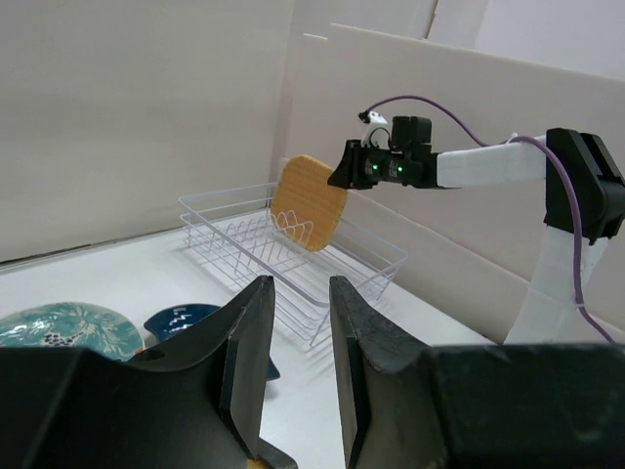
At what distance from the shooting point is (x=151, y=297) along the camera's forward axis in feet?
2.191

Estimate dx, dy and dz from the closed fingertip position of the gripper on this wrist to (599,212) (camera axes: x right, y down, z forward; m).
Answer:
(0.325, -0.047, 0.276)

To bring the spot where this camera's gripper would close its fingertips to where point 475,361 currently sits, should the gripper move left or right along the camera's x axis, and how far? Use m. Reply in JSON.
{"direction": "right", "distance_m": 0.020}

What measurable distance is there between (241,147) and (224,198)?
0.144 m

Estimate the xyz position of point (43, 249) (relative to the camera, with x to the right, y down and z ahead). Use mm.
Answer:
(-509, 18, 707)

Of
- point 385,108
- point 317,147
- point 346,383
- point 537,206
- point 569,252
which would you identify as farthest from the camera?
point 317,147

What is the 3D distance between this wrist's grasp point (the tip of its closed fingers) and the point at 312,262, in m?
0.765

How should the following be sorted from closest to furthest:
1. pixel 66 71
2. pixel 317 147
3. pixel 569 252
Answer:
pixel 569 252 → pixel 66 71 → pixel 317 147

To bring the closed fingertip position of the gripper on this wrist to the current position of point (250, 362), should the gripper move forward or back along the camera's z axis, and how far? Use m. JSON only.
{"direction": "back", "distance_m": 0.054}

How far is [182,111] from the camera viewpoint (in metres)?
0.814

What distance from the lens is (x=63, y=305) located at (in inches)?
22.24

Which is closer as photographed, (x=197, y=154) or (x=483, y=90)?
(x=483, y=90)

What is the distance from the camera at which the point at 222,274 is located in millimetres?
782

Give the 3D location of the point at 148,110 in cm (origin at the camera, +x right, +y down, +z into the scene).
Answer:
(-33.1, -25.7, 75.4)

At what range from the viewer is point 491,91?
2.448ft

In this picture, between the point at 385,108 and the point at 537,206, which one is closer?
the point at 537,206

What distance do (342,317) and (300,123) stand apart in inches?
39.54

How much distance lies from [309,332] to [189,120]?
52.6cm

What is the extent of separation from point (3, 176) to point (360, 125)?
28.20 inches

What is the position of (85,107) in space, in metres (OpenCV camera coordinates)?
(-0.402, -0.231, 0.661)

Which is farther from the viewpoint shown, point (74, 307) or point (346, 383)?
point (74, 307)

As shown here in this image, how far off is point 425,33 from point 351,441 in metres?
1.694

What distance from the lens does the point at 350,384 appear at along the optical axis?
0.066m

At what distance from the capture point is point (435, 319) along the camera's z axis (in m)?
0.831

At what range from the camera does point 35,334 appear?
0.522 metres

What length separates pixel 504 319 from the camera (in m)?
0.833

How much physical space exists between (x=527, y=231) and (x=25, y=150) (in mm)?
923
